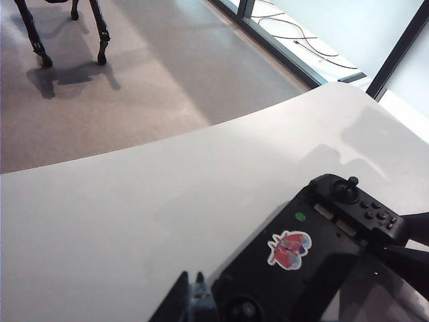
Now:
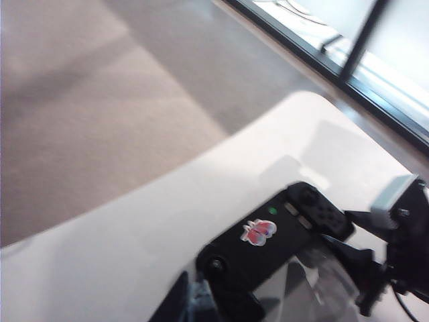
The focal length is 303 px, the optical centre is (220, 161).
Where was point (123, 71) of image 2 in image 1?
[135, 79]
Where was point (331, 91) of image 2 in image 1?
hidden
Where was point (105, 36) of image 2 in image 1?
[123, 46]
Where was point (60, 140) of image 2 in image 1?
[56, 135]
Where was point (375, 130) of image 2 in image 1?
hidden
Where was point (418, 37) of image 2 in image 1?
out of view
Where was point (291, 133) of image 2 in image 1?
[326, 120]
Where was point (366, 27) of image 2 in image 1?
[389, 65]
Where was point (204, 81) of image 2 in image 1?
[216, 100]
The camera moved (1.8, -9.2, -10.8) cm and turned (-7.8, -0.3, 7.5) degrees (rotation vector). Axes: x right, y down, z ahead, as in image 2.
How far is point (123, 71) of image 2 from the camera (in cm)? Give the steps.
Match in image 1: (135, 79)
Lens distortion: small
Without the rotation = (135, 79) rotated by (7.8, 0.3, -7.5) degrees = (120, 46)
Disparity in y = 46 - 71 = -25 px
Pixels from centre = 46 - 161 = -115 px
Depth = (focal length · move down - pixels from centre · move ahead) / disparity = (303 · (-9.2) - (-115) · (-10.8)) / (-25) = (-2787.6 - 1242) / (-25) = -4029.6 / (-25) = 161.2 cm
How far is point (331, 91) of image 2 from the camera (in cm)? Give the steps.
Match in image 1: hidden, so can't triangulate
Depth ≈ 165.7 cm
